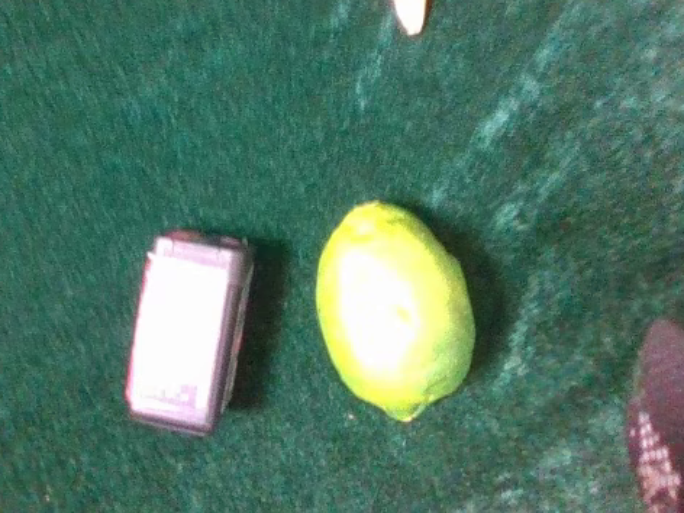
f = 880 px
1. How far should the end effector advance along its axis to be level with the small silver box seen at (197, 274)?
21.1 cm
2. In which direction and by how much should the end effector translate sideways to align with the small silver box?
2.0 cm to the left
